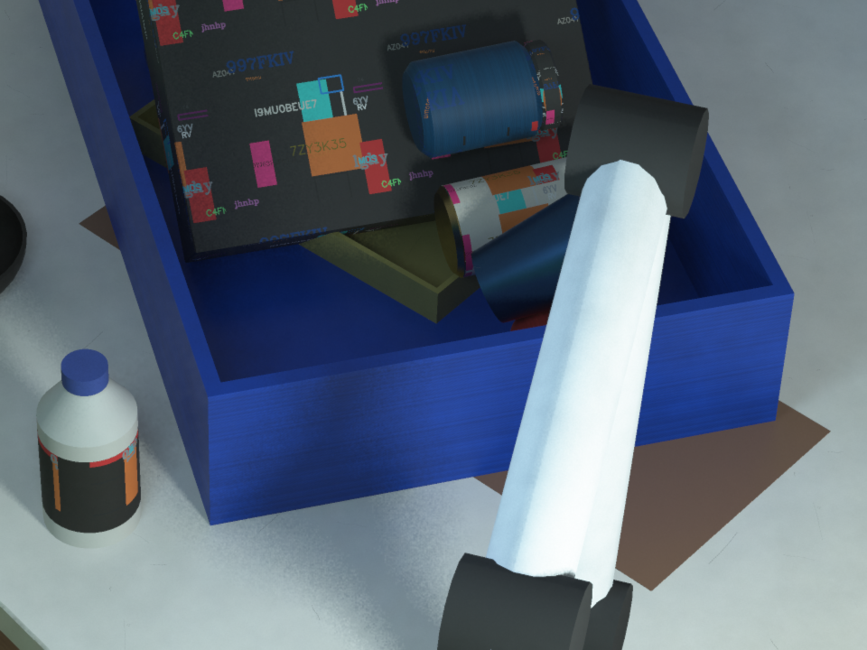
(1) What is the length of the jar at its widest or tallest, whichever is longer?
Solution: Probably 0.11 m.
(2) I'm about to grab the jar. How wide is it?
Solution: Maybe 0.07 m.
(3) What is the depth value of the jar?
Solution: Roughly 2.29 m.
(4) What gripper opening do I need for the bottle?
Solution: Something like 0.06 m.
